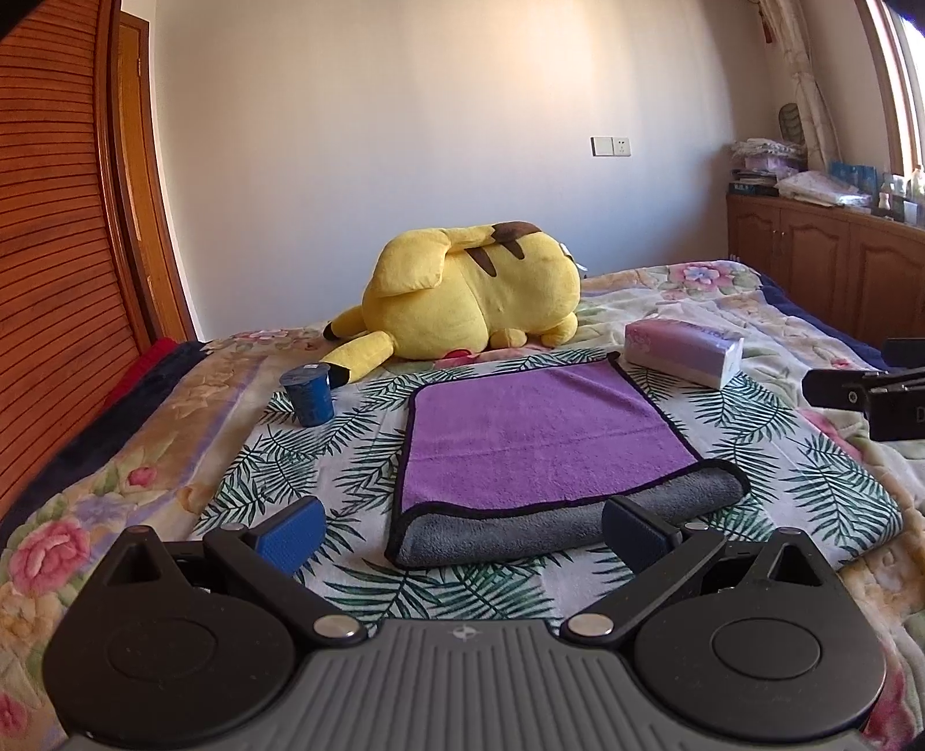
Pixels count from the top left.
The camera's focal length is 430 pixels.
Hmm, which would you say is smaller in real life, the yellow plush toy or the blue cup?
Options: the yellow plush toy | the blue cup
the blue cup
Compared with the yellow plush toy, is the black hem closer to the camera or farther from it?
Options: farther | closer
closer
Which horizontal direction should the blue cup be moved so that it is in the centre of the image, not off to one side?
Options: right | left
right
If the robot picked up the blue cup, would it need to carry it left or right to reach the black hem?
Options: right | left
right
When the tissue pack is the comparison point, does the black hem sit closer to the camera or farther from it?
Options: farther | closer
closer
